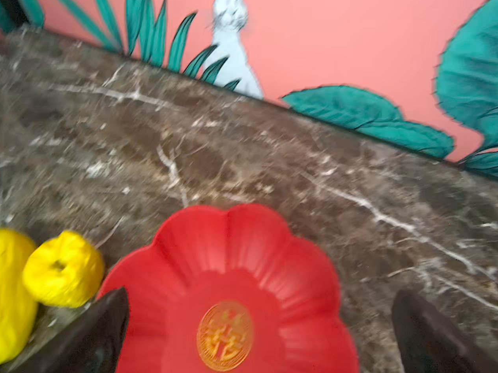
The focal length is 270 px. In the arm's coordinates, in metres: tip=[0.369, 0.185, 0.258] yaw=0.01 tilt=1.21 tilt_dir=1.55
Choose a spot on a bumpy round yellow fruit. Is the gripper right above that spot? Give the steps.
Bumpy round yellow fruit: at (62, 274)
Going straight down, the gripper lands at: (238, 369)
Gap right in the image ≈ -0.178 m
Gap up in the image ≈ 0.066 m
Image right, in the arm's axes = (cos(yaw), sin(yaw)) = (cos(0.01), sin(0.01)) = (1.000, 0.010)
Image up, in the arm's axes = (-sin(yaw), cos(yaw)) = (-0.010, 1.000)
Move = gap right · image right + gap up · image up = -0.178 · (1.000, 0.010) + 0.066 · (-0.010, 1.000) = (-0.179, 0.064) m
Target = tip + move = (0.369, 0.185) + (-0.179, 0.064) = (0.190, 0.249) m
Length of the move = √((-0.179)² + 0.064²) = 0.190 m
Lined up (within 0.02 m)? 0.190 ≥ 0.02, so no
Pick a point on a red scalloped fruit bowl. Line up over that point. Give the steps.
Red scalloped fruit bowl: at (234, 287)
Going straight down, the gripper lands at: (238, 369)
Gap right in the image ≈ -0.007 m
Gap up in the image ≈ 0.072 m
Image right, in the arm's axes = (cos(yaw), sin(yaw)) = (cos(0.01), sin(0.01)) = (1.000, 0.010)
Image up, in the arm's axes = (-sin(yaw), cos(yaw)) = (-0.010, 1.000)
Move = gap right · image right + gap up · image up = -0.007 · (1.000, 0.010) + 0.072 · (-0.010, 1.000) = (-0.008, 0.072) m
Target = tip + move = (0.369, 0.185) + (-0.008, 0.072) = (0.361, 0.257) m
Length of the move = √((-0.008)² + 0.072²) = 0.072 m
Already lined up (within 0.02 m)? 0.072 ≥ 0.02, so no
